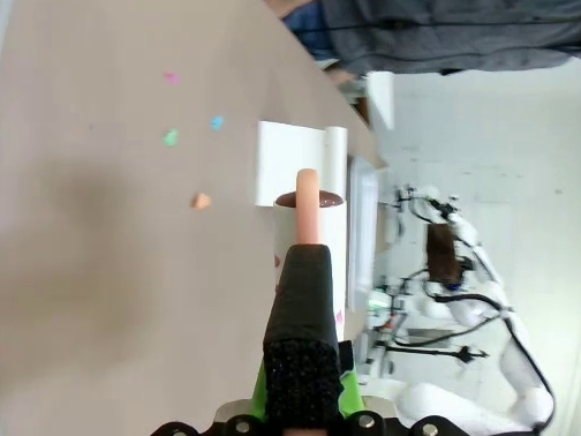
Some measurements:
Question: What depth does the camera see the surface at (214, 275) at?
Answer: roughly 40.5 cm

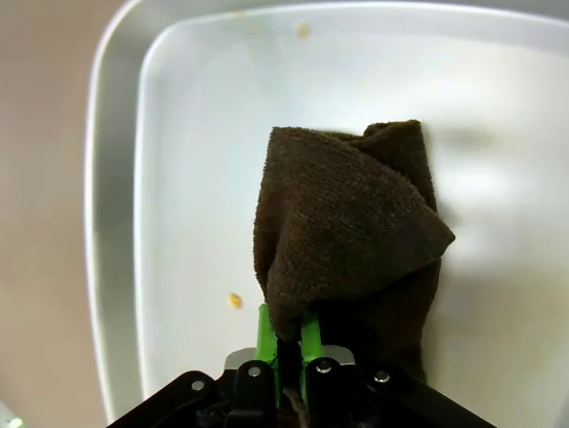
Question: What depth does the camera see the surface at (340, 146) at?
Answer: roughly 12.0 cm

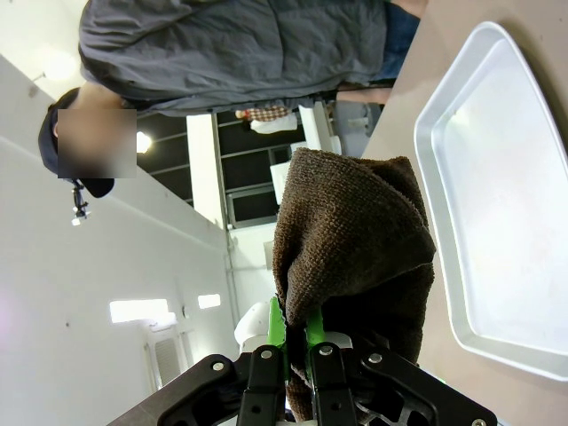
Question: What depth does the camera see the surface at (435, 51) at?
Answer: roughly 39.5 cm

